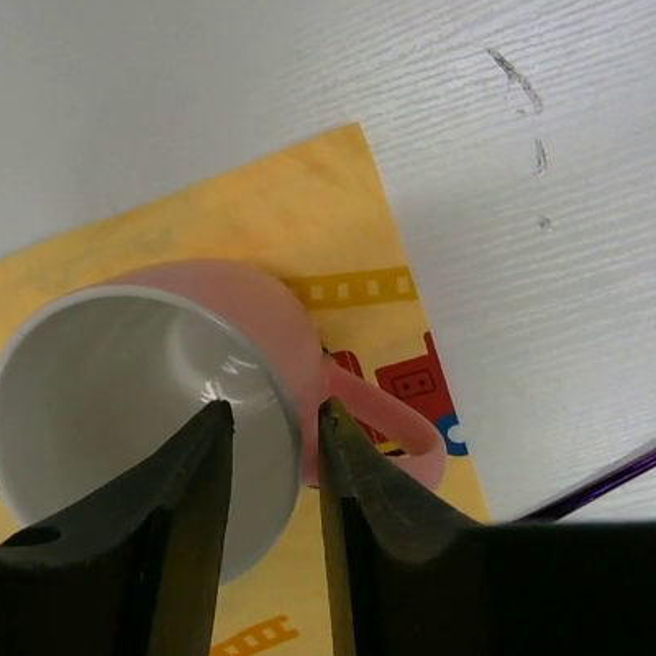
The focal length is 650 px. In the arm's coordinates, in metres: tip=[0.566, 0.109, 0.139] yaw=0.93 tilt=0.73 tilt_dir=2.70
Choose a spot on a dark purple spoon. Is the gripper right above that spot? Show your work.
Dark purple spoon: at (651, 458)
Spot straight below the gripper: (294, 384)
Error right in the picture ≈ 0.119 m
Error up in the picture ≈ -0.046 m
Picture right, in the arm's axes = (cos(yaw), sin(yaw)) = (cos(0.93), sin(0.93)) = (0.598, 0.802)
Picture up, in the arm's axes = (-sin(yaw), cos(yaw)) = (-0.802, 0.598)
Move = error right × picture right + error up × picture up = 0.119 × (0.598, 0.802) + (-0.046) × (-0.802, 0.598) = (0.108, 0.068) m
Target = tip + move = (0.566, 0.109) + (0.108, 0.068) = (0.674, 0.177) m
Length of the move = √(0.108² + 0.068²) = 0.128 m
Lined up (within 0.02 m)? 0.128 ≥ 0.02, so no
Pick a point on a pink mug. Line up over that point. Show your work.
Pink mug: at (113, 364)
Spot straight below the gripper: (294, 384)
Error right in the picture ≈ -0.065 m
Error up in the picture ≈ -0.002 m
Picture right, in the arm's axes = (cos(yaw), sin(yaw)) = (cos(0.93), sin(0.93)) = (0.598, 0.802)
Picture up, in the arm's axes = (-sin(yaw), cos(yaw)) = (-0.802, 0.598)
Move = error right × picture right + error up × picture up = -0.065 × (0.598, 0.802) + (-0.002) × (-0.802, 0.598) = (-0.037, -0.053) m
Target = tip + move = (0.566, 0.109) + (-0.037, -0.053) = (0.529, 0.056) m
Length of the move = √((-0.037)² + (-0.053)²) = 0.065 m
Lined up before moving (within 0.02 m)? 0.065 ≥ 0.02, so no
